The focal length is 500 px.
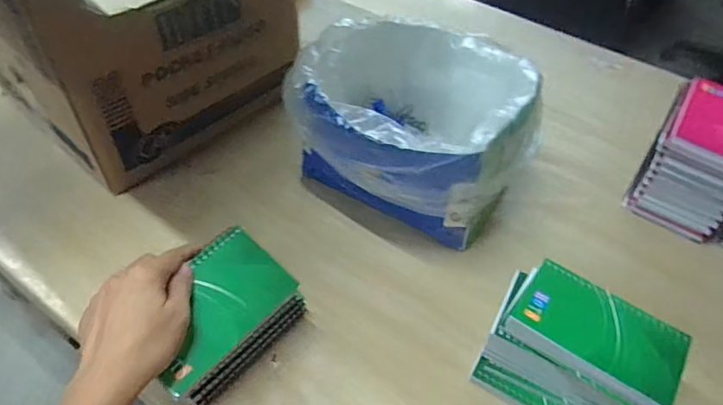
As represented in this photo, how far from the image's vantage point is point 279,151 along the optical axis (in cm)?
65.2

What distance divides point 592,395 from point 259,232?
36.4cm

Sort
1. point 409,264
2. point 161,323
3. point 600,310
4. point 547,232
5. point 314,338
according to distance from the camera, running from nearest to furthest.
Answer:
point 161,323 → point 600,310 → point 314,338 → point 409,264 → point 547,232

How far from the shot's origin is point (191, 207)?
58.7cm

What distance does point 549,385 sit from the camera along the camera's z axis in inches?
17.08

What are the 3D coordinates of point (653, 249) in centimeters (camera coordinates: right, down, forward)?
(35.0, 5.7, 60.7)

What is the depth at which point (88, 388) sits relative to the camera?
0.320 meters

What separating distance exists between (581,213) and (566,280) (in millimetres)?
208

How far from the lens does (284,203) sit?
601mm

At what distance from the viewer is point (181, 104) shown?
58.0cm

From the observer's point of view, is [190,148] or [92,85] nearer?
[92,85]

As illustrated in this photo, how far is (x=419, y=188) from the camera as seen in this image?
474mm

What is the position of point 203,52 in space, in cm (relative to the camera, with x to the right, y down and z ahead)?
(-17.6, -16.8, 56.6)

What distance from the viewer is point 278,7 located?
2.037ft

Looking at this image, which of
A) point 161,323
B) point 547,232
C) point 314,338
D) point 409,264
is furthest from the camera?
point 547,232

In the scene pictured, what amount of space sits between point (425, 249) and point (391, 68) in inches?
9.79

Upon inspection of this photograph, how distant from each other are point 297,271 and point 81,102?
0.270 metres

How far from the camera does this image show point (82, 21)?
0.450 metres

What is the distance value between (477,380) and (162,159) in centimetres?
42.7

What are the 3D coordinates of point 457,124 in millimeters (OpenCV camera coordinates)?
(121, -99, 644)

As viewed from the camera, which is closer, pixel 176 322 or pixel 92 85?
pixel 176 322

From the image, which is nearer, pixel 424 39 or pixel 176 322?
pixel 176 322

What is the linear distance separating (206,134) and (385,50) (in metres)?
0.249
